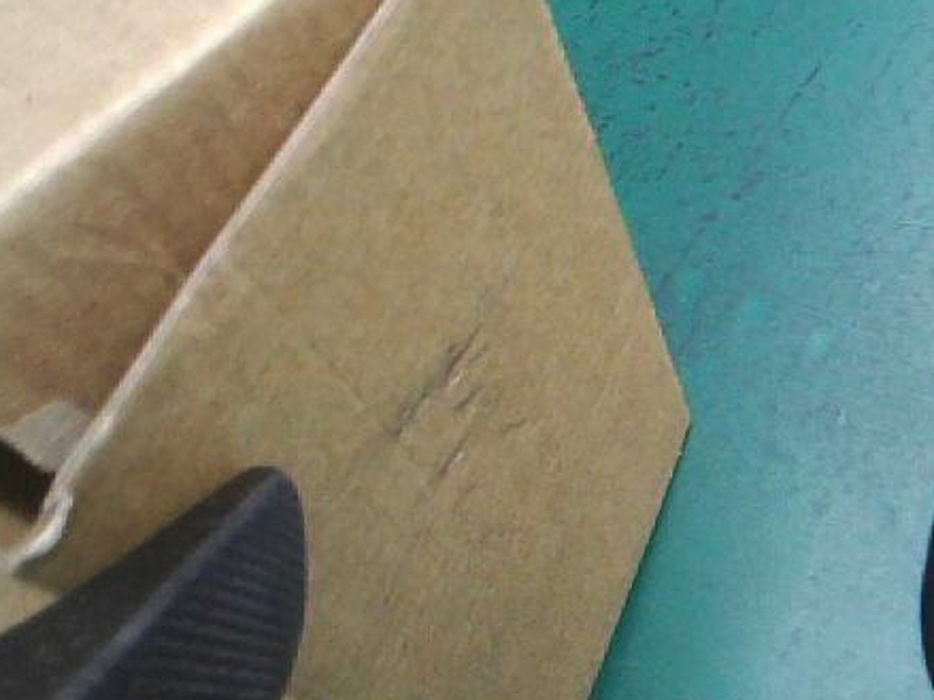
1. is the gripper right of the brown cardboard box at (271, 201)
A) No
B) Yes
B) Yes
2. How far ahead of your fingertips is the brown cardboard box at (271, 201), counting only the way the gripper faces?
0.6 cm
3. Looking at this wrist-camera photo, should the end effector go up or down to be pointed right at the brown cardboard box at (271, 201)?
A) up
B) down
A) up
